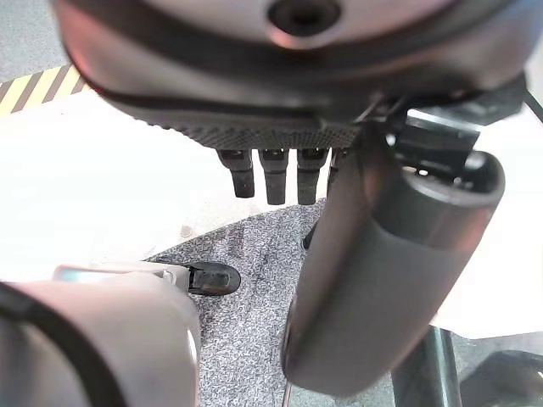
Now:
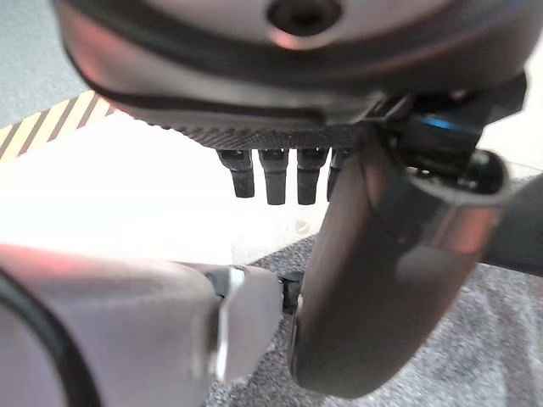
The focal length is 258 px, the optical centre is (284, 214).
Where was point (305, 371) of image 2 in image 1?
on the gripper
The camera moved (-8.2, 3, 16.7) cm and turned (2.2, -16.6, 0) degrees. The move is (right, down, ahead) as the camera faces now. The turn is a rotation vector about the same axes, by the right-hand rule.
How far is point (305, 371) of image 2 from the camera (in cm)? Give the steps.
Match in image 1: it moves with the camera, so can't triangulate
Depth ~ 7.5 cm
